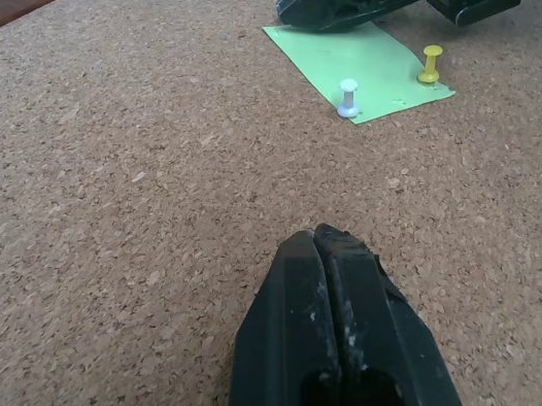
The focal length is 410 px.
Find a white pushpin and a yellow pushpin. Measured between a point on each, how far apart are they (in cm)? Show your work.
White pushpin: at (349, 98), depth ~ 14.0 cm
Yellow pushpin: at (432, 62), depth ~ 15.6 cm
Difference in the image plane ~ 4.0 cm
Depth difference = 15.6 - 14.0 = 1.6 cm
Straight-line distance = sqrt(difference in the image plane**2 + depth difference**2) = sqrt(4.0**2 + 1.6**2) = 4.3 cm
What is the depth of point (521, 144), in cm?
14.2
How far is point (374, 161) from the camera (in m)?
0.132
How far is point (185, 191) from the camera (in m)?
0.119
